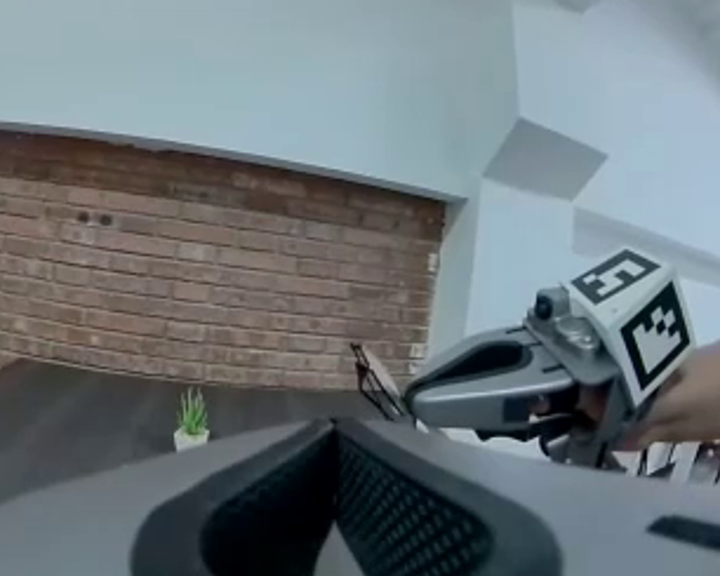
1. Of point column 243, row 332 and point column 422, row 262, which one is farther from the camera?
It would be point column 422, row 262.
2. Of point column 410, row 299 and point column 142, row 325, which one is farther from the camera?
It would be point column 410, row 299.
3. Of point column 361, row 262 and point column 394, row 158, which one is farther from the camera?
It would be point column 361, row 262.
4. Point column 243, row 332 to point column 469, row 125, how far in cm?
It's about 97.7 centimetres.
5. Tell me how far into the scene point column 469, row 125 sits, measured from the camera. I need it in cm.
Close to 106.6 centimetres.
